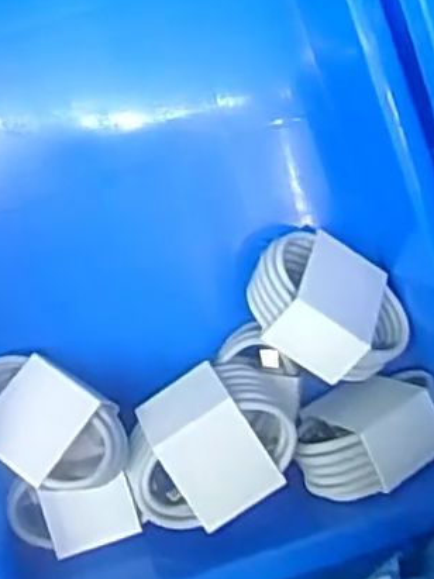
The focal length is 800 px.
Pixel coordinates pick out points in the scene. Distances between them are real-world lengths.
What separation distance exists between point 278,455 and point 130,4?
0.627 feet

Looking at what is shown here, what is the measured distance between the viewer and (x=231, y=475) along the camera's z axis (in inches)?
12.65

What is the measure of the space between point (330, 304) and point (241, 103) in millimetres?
91

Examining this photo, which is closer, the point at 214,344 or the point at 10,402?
the point at 10,402

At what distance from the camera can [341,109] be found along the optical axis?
345 mm

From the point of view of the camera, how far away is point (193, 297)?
35.5cm

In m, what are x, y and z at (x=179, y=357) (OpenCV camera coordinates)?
(-0.017, 0.028, 0.355)

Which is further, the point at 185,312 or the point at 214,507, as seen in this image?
the point at 185,312

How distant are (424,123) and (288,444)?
130mm

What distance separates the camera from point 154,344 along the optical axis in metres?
0.35

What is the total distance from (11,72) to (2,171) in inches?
1.70

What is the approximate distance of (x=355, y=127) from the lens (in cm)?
34.5

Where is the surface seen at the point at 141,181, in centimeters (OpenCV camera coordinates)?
(-3.2, -4.7, 34.8)

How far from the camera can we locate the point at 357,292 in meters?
0.34

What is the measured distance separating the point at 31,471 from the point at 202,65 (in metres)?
0.18

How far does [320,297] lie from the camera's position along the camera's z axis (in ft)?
1.09

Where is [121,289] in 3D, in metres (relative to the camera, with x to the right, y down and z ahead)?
(-0.041, 0.000, 0.352)

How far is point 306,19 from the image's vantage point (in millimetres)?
337

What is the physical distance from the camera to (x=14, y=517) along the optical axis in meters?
0.33

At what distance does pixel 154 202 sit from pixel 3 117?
75 mm
